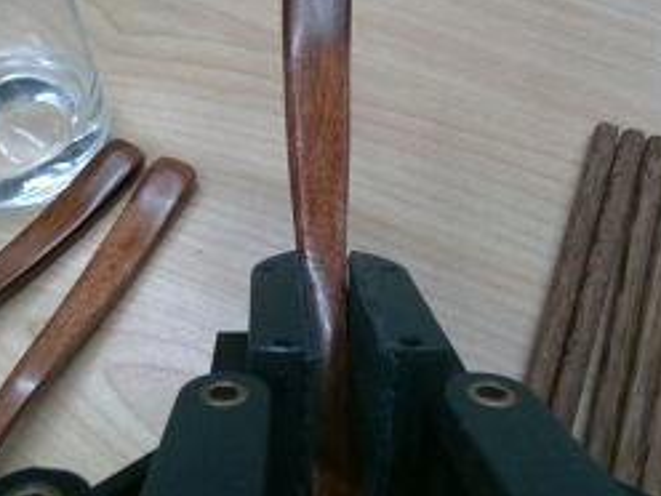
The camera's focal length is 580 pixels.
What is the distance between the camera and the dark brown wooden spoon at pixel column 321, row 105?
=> 0.106 meters.
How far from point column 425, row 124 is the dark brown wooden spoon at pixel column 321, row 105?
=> 0.106 meters.
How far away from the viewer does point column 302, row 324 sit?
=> 0.081 meters.
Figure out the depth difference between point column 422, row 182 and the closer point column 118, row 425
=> 0.044 meters.
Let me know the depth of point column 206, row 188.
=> 0.188 meters.
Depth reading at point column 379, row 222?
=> 0.183 meters.
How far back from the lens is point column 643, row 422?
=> 0.148 meters.
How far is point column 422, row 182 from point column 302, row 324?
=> 0.120 meters.
